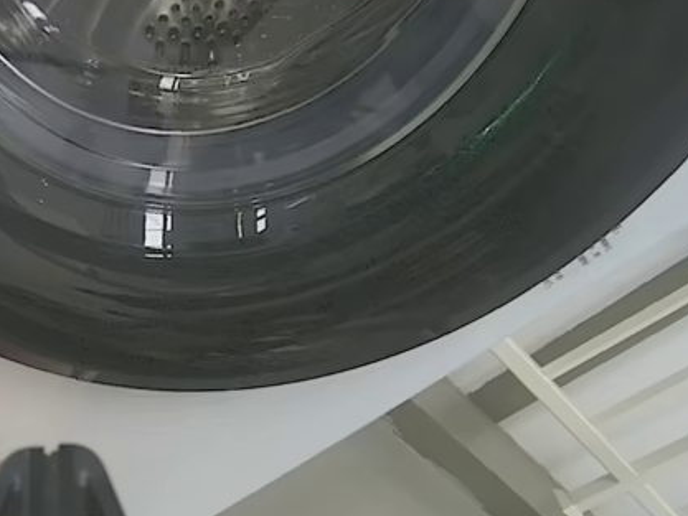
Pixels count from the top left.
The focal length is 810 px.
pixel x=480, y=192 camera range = 43.4 centimetres
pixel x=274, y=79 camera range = 42.7 centimetres
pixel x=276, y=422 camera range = 49.6 centimetres
